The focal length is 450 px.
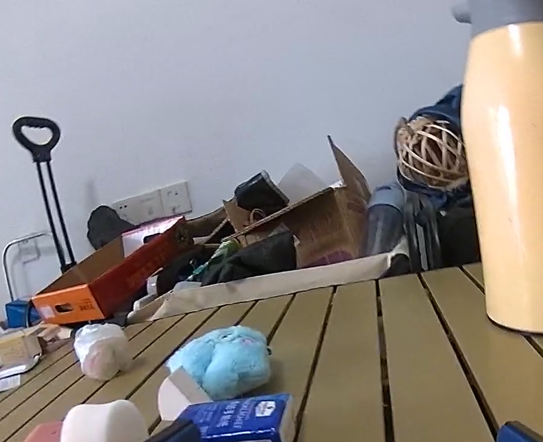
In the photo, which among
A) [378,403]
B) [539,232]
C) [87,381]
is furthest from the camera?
[87,381]

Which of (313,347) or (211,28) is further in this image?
(211,28)

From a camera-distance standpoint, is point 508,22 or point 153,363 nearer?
point 508,22

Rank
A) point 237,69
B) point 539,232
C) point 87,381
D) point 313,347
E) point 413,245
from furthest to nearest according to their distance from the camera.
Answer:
point 237,69, point 413,245, point 87,381, point 313,347, point 539,232

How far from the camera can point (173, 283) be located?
0.866m

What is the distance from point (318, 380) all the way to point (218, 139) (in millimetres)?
1015

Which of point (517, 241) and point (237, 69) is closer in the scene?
point (517, 241)

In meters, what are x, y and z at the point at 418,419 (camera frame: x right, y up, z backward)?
(0.086, -0.117, -0.240)

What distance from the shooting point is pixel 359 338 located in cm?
41.1

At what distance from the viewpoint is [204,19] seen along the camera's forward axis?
1244 millimetres

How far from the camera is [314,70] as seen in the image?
1.195m

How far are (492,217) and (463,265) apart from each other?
0.911ft

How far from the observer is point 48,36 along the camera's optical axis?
1.345m

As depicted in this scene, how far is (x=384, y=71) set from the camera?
1.155 metres

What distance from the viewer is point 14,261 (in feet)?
4.734

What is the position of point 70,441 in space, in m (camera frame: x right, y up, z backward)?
(-0.111, -0.107, -0.201)

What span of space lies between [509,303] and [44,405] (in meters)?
0.482

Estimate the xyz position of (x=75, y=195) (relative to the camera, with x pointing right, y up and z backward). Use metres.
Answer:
(-0.633, 0.107, -1.374)

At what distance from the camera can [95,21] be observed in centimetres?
130.9

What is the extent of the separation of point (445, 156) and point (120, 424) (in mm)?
937

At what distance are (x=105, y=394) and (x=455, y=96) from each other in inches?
38.23

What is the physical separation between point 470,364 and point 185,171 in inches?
43.47

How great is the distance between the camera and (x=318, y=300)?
589mm
